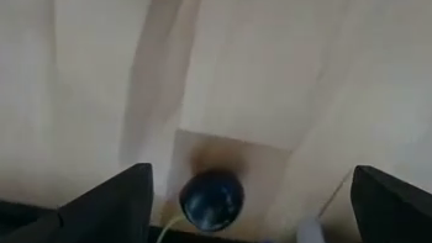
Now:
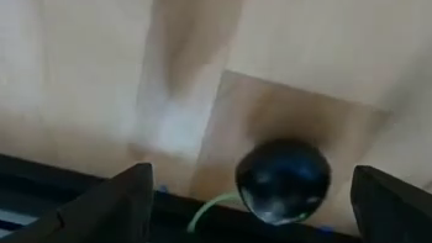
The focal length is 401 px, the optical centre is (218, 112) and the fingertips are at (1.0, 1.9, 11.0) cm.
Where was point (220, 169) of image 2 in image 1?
[171, 200]
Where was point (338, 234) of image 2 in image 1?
out of view
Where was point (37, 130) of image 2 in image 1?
[46, 180]
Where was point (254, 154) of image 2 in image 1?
[193, 181]
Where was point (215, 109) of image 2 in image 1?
[172, 155]
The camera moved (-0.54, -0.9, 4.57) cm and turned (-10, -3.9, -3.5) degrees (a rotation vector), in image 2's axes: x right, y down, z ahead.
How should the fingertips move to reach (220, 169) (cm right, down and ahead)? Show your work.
Same point in image 1: (171, 200)
Lens distortion: small
With the camera's turn undone = (171, 200) rotated by (10, 3.9, 3.5) degrees = (196, 126)
Disparity in y = 126 - 169 = -43 px
Pixels from centre = 126 - 112 = 14 px
Depth = (focal length · move down - pixels from centre · move ahead) / disparity = (401 · (-0.9) - 14 · 4.57) / (-43) = (-360.9 - 63.98) / (-43) = -424.88 / (-43) = 9.9 cm
Right of the camera = (x - centre x) · depth / focal length = (220 - 218) · 9.9 / 401 = 0.0 cm
Down from the camera = (y - centre y) · depth / focal length = (169 - 112) · 9.9 / 401 = 1.4 cm
Offset = (right, down, depth) - fingertips = (0.0, 1.4, 9.9) - (1.0, 1.9, 11.0) = (-1.0, -0.5, -1.1) cm
If I closed now, would that point be between the fingertips? yes
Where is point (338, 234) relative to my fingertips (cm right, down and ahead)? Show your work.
Same point in image 1: out of view, so can't triangulate
Depth by eye ≈ 12.1 cm
Right of the camera = (x - centre x) · depth / focal length = (338 - 218) · 12.1 / 401 = 3.6 cm
Down from the camera = (y - centre y) · depth / focal length = (234 - 112) · 12.1 / 401 = 3.7 cm
Offset = (right, down, depth) - fingertips = (3.6, 3.7, 12.1) - (1.0, 1.9, 11.0) = (2.6, 1.8, 1.1) cm
If I closed now, would that point be between the fingertips? no
